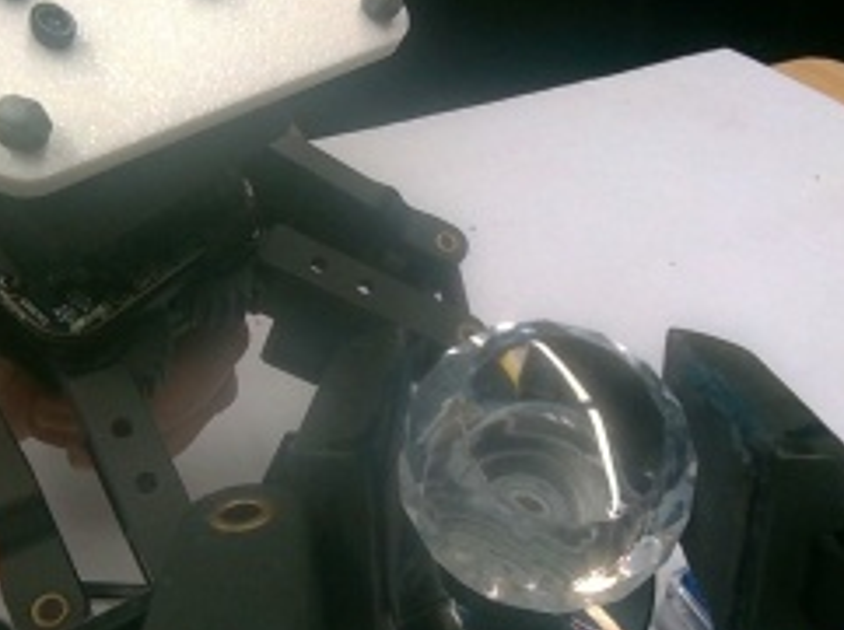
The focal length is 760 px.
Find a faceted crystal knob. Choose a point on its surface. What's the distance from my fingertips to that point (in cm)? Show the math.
Where the fingertips would meet: pixel (534, 415), depth ≈ 11.2 cm
Faceted crystal knob: pixel (544, 460), depth ≈ 8.9 cm
Forward = object depth − fingertip depth = 8.9 − 11.2 = -2.3 cm
Right of the fingertips ≈ -0.1 cm
Down from the fingertips ≈ 0.4 cm
Total distance = √(forward² + right² + down²) = √((-2.3)² + (-0.1)² + 0.4²) = 2.3 cm
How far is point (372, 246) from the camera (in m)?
0.166
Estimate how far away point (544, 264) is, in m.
0.346
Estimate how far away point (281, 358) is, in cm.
18.6
